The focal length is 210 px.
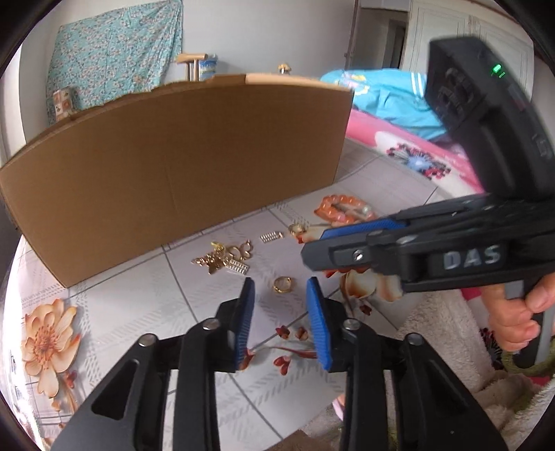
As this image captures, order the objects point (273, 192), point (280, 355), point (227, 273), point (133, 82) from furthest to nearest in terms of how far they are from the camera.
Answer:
point (133, 82), point (273, 192), point (227, 273), point (280, 355)

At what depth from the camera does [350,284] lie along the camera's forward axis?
5.80 inches

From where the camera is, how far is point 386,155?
0.30 metres

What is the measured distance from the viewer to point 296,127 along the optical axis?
0.16 metres

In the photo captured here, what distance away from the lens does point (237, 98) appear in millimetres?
114

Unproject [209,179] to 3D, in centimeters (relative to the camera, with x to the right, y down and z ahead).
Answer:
(-4.9, -4.0, 14.6)

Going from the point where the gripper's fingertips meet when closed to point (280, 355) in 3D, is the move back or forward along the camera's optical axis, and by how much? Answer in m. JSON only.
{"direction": "back", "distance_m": 0.022}

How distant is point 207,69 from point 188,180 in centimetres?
196.9

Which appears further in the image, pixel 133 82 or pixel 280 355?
pixel 133 82

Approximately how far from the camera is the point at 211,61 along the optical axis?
1360 mm

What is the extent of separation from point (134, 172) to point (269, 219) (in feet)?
0.40

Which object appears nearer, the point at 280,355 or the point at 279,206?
the point at 280,355

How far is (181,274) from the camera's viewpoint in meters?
0.14

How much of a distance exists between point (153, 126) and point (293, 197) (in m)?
0.15

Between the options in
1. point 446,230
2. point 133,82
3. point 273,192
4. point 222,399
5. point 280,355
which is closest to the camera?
point 446,230

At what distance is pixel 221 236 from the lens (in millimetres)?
172

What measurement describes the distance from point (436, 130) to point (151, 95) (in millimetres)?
740

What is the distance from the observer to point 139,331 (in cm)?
10.5

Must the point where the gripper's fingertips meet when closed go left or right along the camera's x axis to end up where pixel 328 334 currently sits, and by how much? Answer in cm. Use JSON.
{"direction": "right", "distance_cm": 2.0}

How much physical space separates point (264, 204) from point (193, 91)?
122mm

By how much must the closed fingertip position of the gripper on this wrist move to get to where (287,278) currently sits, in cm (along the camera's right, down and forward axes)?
(0.7, -0.3, 1.8)

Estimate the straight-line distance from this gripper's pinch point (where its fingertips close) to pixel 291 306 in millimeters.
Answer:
16

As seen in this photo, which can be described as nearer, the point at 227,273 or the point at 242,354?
the point at 242,354

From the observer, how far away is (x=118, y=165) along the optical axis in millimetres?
96

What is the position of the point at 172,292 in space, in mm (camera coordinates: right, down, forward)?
(-72, 40, 130)

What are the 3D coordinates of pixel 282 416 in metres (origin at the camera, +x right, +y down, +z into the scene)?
(0.003, 0.095, 0.081)

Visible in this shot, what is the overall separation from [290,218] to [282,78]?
199 millimetres
